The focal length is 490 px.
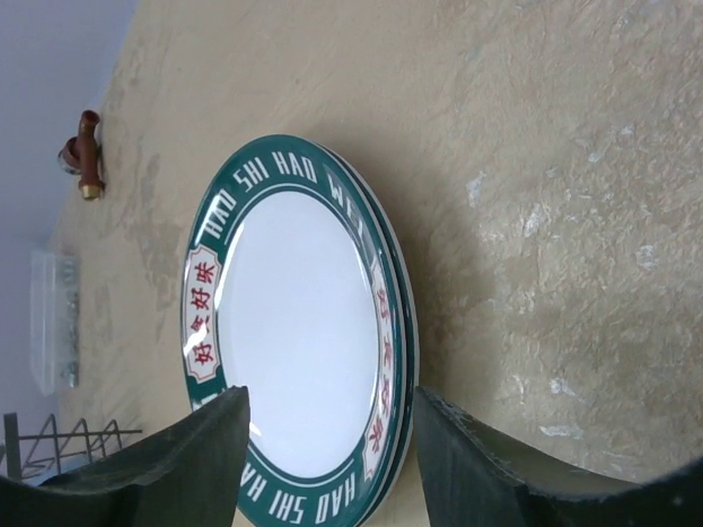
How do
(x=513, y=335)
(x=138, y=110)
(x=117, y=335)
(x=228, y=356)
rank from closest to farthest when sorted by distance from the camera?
(x=513, y=335) < (x=228, y=356) < (x=138, y=110) < (x=117, y=335)

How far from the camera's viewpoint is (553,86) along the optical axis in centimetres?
16.4

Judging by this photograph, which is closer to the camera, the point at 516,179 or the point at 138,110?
the point at 516,179

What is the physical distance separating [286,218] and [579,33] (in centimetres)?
15.5

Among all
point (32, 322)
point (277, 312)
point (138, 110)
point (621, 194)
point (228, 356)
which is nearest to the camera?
point (621, 194)

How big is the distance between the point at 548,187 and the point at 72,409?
0.80 metres

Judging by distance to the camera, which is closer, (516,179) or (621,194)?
(621,194)

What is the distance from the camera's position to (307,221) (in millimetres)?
245

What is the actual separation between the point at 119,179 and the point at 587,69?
51.2cm

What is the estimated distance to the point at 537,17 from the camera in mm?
168

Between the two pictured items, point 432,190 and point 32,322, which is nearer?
point 432,190

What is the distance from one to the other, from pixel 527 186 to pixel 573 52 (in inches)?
1.73

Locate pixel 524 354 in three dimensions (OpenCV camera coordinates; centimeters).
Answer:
(5.9, 3.2, 17.0)

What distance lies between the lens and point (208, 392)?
31.0cm

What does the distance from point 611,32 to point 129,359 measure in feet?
1.67

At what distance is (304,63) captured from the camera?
0.27 meters

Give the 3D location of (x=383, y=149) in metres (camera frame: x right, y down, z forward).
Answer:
(0.014, -0.052, 0.224)

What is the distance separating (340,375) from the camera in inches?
8.97

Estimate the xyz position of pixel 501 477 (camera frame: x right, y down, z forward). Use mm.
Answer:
(21, 30, 69)

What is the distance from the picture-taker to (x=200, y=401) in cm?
31.0

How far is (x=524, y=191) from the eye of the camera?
0.17m

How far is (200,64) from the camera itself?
374 millimetres

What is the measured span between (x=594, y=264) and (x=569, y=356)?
3.0 centimetres
